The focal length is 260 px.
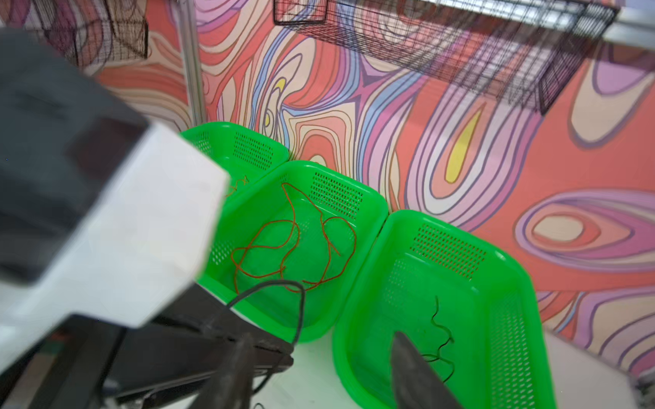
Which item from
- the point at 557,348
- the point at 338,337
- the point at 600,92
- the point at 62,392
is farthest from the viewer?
the point at 557,348

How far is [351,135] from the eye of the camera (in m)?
0.598

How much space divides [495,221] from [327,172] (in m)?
0.360

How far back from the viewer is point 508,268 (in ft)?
1.613

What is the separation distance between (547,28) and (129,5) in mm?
808

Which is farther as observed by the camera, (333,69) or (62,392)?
(333,69)

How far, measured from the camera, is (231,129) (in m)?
0.708

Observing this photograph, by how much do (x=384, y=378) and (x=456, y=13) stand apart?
1.786 ft

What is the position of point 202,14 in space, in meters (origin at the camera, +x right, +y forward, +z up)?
(-0.331, 0.659, 0.473)

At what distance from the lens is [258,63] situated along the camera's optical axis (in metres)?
0.643

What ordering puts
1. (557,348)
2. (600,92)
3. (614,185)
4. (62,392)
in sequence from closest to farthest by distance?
(62,392), (600,92), (614,185), (557,348)

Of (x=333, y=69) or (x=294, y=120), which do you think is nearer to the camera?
(x=333, y=69)

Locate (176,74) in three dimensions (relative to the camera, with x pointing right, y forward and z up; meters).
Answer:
(-0.436, 0.717, 0.351)

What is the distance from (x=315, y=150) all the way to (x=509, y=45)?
0.421 m

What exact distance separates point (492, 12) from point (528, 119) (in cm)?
16.8

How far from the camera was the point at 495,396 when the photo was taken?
0.386 m

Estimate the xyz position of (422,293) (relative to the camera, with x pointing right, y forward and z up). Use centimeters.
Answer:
(18.6, 51.8, -16.5)

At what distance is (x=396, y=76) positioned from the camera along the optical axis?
499 mm

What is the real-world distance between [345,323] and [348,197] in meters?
0.317

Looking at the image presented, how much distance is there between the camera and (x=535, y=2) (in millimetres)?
334

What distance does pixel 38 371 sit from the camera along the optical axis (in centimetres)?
7.4

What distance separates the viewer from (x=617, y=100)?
0.367 m

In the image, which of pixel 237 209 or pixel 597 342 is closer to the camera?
pixel 237 209
